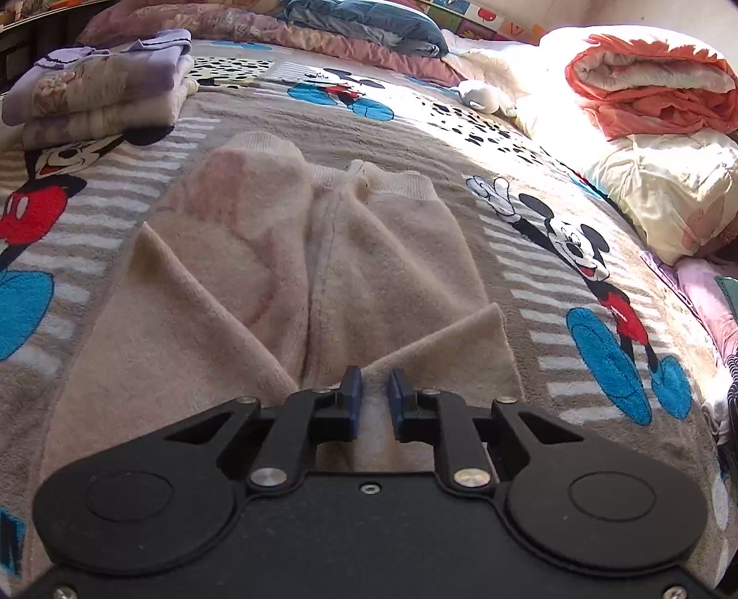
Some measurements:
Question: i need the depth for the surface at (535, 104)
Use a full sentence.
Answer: Seen from the camera, the surface at (535, 104) lies at a depth of 0.78 m.

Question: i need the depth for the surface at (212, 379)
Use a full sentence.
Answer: Seen from the camera, the surface at (212, 379) lies at a depth of 0.12 m.

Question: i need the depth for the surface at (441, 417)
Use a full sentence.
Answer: Seen from the camera, the surface at (441, 417) lies at a depth of 0.09 m.

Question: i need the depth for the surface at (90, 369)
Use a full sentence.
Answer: Seen from the camera, the surface at (90, 369) lies at a depth of 0.10 m.

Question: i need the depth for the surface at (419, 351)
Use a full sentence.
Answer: Seen from the camera, the surface at (419, 351) lies at a depth of 0.15 m.

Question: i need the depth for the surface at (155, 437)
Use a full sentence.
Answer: Seen from the camera, the surface at (155, 437) lies at a depth of 0.06 m.

